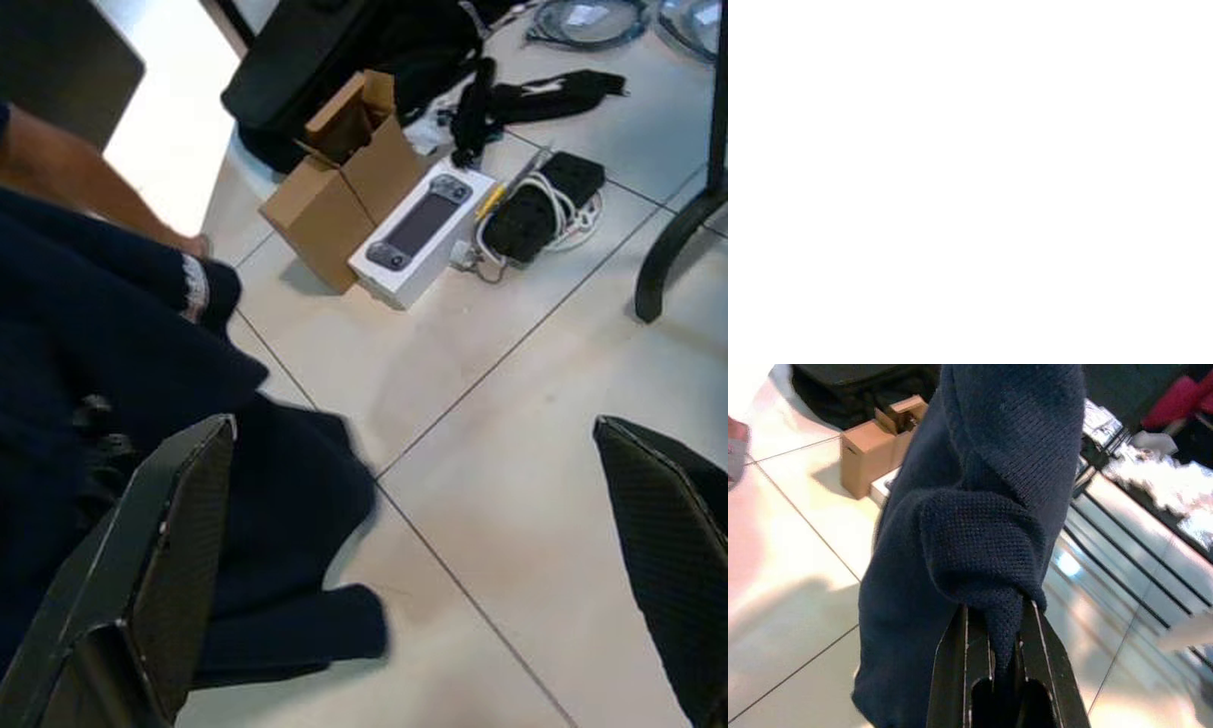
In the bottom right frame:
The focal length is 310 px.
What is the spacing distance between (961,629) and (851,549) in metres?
0.809

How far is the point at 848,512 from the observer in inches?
34.00

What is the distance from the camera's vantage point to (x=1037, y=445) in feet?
0.278

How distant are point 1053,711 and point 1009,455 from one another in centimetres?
6.3

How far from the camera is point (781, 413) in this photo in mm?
919

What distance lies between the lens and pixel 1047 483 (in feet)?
0.289

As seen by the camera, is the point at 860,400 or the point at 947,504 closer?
the point at 947,504

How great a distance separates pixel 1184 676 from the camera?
3.320ft

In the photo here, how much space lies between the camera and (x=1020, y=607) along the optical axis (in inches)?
3.00

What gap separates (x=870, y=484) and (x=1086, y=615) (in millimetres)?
790

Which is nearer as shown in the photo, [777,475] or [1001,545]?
[1001,545]

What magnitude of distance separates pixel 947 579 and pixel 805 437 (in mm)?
1025

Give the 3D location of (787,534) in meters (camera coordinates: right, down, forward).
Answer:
(-0.472, -0.028, 0.775)

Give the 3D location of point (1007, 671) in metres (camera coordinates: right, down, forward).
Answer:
(0.008, 0.029, 0.069)

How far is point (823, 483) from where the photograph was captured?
0.873 m

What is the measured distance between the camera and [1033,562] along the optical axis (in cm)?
8.0

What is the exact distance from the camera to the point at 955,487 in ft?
0.325

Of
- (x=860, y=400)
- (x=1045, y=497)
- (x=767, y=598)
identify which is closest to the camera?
(x=1045, y=497)

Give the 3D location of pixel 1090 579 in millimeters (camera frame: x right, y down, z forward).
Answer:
(419, 122, 1095)

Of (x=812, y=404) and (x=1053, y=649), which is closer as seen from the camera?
(x=1053, y=649)

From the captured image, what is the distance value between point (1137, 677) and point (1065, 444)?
1.077 meters

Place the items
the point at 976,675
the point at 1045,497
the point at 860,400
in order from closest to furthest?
the point at 976,675 < the point at 1045,497 < the point at 860,400

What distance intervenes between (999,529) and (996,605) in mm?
19
